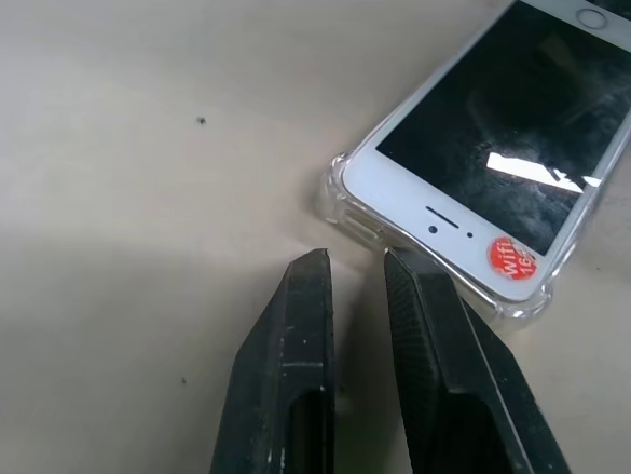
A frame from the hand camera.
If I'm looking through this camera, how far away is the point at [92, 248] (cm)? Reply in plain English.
Along the camera's viewing axis, the point at [92, 248] is 9.8cm out.

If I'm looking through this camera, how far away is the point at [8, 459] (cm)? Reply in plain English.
Along the camera's viewing axis, the point at [8, 459] is 7.6cm out.

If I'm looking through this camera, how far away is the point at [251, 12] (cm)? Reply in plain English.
Along the camera's viewing axis, the point at [251, 12] is 14.7cm out.

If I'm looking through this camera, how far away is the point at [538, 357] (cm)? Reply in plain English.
Along the camera's viewing axis, the point at [538, 357] is 9.7cm out.

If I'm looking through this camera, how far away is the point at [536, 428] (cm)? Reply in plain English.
Along the camera's viewing axis, the point at [536, 428] is 5.6cm out.

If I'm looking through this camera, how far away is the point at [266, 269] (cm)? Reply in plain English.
Along the camera's viewing axis, the point at [266, 269] is 10.1cm out.

